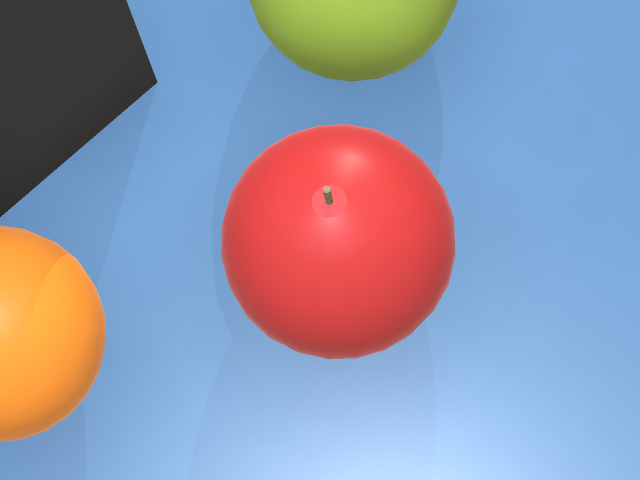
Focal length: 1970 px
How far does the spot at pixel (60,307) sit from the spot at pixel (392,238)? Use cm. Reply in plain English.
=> Roughly 11.3 cm.
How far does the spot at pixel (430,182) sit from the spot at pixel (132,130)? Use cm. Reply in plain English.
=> Roughly 13.5 cm.
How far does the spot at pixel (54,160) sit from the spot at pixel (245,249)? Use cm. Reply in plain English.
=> Roughly 11.3 cm.
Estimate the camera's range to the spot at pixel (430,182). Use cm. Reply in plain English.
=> It's roughly 66.3 cm from the lens.
